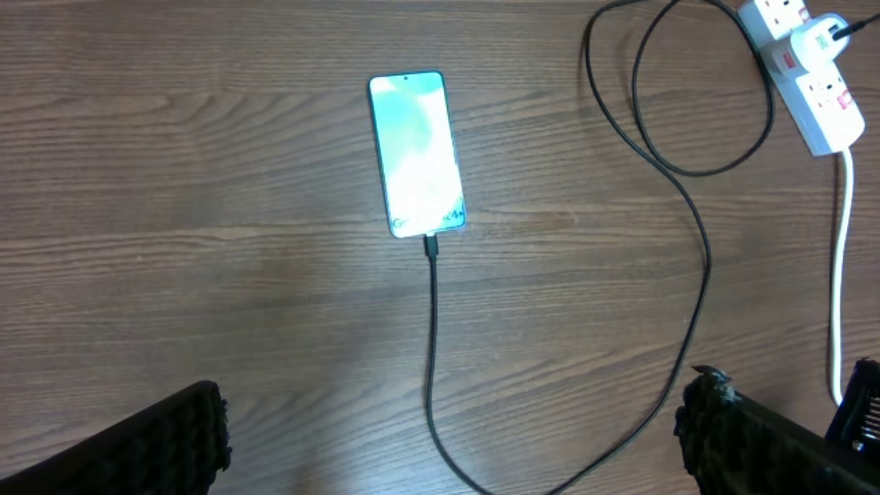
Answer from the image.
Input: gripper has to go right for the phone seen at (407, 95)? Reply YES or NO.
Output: NO
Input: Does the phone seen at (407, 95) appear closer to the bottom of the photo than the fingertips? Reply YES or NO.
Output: NO.
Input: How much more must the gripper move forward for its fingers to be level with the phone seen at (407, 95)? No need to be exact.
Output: About 15 in along the axis.
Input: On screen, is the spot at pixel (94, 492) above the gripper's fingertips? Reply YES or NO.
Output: NO.
